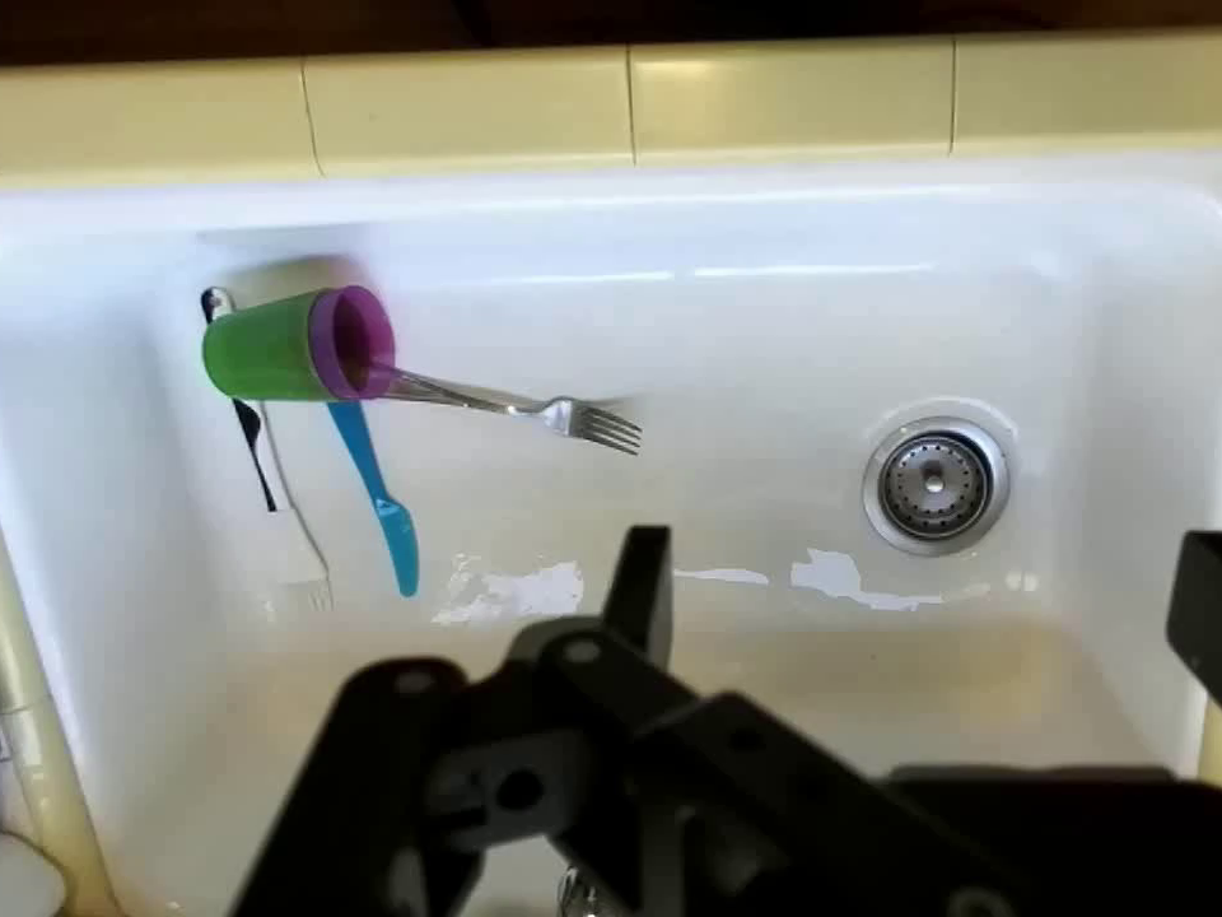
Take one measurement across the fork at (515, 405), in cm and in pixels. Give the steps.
Real size ≈ 18.1 cm
Endpoints: (394, 377), (640, 435)
Apparent size = sqrt((640 - 394)^2 + (435 - 377)^2) = 253 px
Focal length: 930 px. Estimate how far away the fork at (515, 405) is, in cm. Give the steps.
Depth = focal length * real size / apparent size = 930 * 18.1 / 253 = 66.5 cm
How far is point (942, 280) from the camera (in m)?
0.657
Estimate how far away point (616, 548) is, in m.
0.725
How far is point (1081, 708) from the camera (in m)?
0.734
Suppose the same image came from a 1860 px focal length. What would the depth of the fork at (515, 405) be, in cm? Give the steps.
Depth = focal length * real size / apparent size = 1860 * 18.1 / 253 = 133.1 cm
